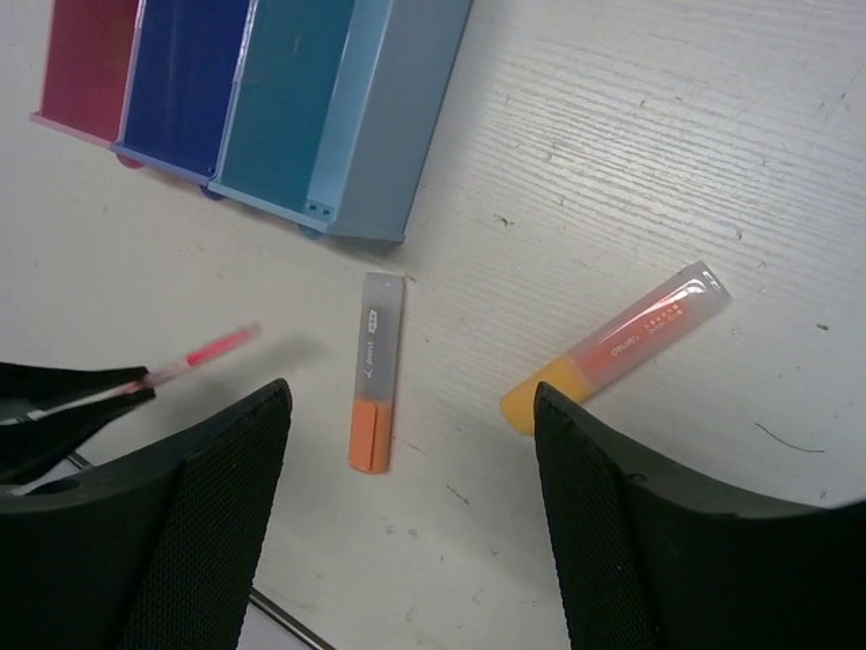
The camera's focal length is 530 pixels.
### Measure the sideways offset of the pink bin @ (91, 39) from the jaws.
left 20.6 cm

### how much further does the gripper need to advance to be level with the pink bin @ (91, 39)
26.1 cm

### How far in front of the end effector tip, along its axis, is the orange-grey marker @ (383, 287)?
12.6 cm

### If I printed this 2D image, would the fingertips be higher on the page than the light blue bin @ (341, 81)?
nope

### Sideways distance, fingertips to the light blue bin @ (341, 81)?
left 4.8 cm

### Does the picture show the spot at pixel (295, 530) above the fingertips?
nope

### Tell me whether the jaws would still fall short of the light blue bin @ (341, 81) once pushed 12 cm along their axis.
yep

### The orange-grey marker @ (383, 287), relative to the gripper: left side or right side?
left

